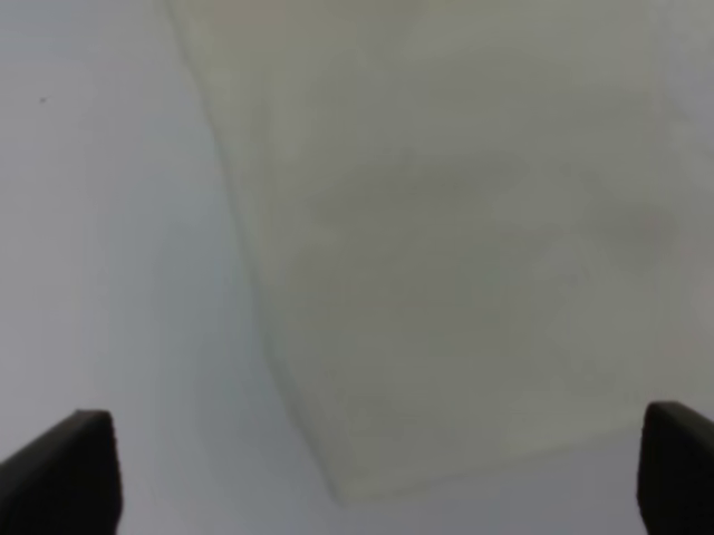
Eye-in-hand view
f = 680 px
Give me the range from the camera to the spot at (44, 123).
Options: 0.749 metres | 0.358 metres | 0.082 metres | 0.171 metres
0.171 metres

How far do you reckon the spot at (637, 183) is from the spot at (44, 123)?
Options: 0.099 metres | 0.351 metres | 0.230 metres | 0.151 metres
0.151 metres

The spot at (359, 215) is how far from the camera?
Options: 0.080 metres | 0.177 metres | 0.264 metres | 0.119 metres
0.177 metres

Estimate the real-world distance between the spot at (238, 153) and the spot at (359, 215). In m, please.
0.035 metres

